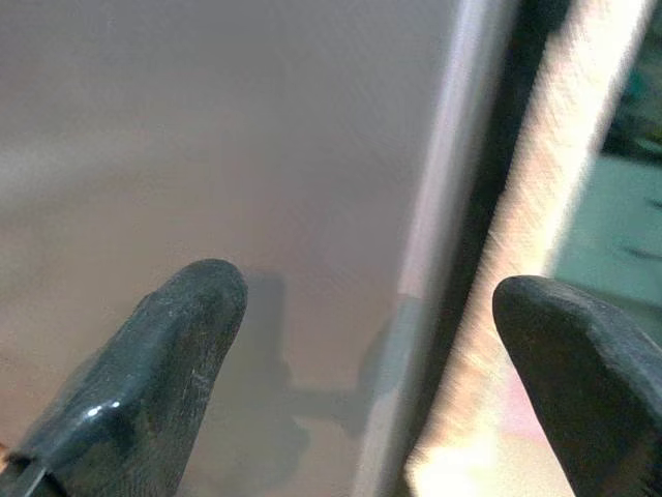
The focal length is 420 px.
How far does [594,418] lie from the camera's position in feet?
0.22

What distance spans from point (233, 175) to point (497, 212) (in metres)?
0.08

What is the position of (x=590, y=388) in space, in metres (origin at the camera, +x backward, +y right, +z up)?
(-0.068, 0.042, -0.022)

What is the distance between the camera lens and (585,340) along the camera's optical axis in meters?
0.07

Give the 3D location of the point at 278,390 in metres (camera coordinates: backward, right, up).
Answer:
(-0.172, -0.022, -0.057)

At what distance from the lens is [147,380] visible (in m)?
0.06

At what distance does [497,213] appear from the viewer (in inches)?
4.53

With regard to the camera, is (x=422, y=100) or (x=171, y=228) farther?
(x=171, y=228)

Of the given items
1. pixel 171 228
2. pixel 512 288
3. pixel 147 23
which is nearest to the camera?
pixel 512 288

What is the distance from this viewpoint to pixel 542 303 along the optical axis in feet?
0.27

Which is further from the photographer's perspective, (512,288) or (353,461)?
(353,461)

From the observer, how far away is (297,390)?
0.556 feet

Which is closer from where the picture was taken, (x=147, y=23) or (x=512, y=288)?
(x=512, y=288)

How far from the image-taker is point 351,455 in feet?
0.57

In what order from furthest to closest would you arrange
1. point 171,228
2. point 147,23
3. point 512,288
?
1. point 171,228
2. point 147,23
3. point 512,288

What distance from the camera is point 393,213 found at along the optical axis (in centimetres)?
12.5

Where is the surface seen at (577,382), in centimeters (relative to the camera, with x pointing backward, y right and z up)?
(-7.1, 4.2, -2.2)

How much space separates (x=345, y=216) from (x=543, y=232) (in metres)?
0.06

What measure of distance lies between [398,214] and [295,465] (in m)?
0.13

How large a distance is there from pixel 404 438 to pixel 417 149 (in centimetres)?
11.1

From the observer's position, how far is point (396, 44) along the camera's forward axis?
0.10m

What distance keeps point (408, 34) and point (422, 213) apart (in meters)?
0.05

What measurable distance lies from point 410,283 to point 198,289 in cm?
7.3
